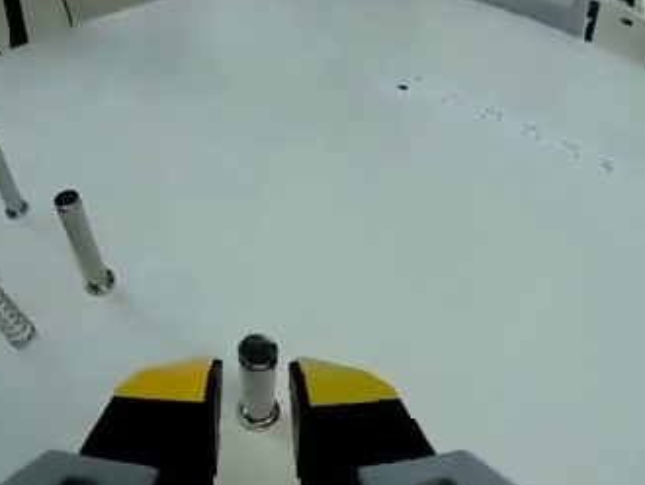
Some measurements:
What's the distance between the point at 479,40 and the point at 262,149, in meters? Looks like 0.59 m.
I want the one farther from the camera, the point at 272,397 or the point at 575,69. Looks like the point at 575,69.
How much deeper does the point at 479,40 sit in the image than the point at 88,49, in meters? Around 0.22 m deeper.
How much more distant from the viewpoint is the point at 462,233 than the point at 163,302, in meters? That's about 0.07 m.
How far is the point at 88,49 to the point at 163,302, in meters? About 0.46 m.
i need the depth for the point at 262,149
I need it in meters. The camera is 0.31 m from the point at 262,149.
